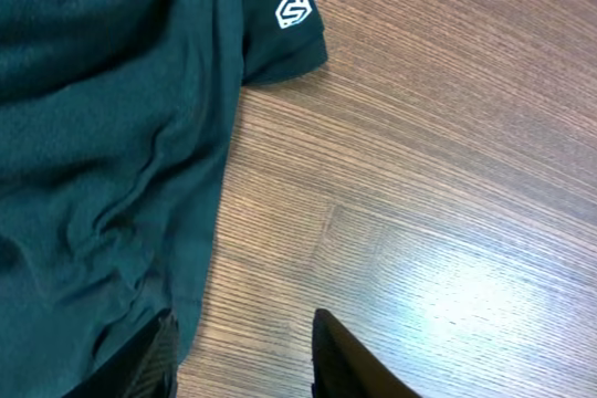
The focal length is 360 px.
> Relative to the gripper, how far over to the left or right is the garment at (66, 97)? [millimeters]
left 64 mm
> Is the tool tip left of the small white logo at (295, 16)?
yes
> Tool tip moves 80 mm along its heading. Still short of the small white logo at (295, 16) afterwards?
yes
> Estimate the distance between the camera and the garment at (66, 97). [millimeters]
about 127 mm
